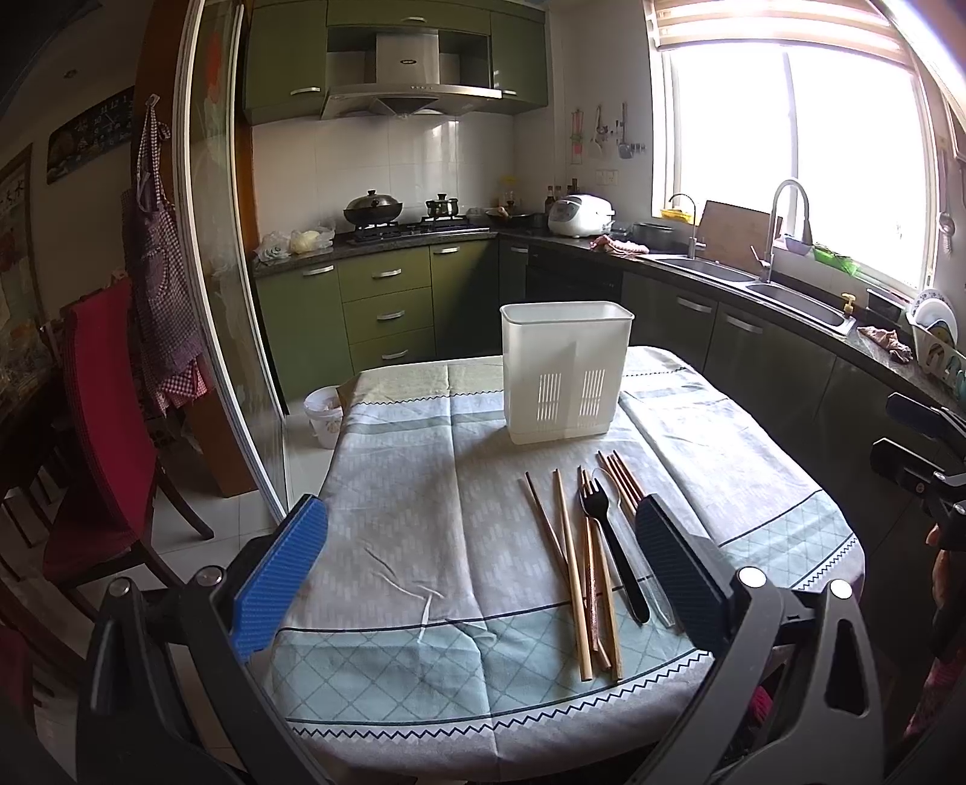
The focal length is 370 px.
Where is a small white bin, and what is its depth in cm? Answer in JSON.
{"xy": [565, 352], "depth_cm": 38.6}
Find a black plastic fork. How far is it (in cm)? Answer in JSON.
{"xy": [595, 502], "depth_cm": 34.0}
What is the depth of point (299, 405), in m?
1.808
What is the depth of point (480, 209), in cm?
223.1
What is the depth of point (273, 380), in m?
1.698
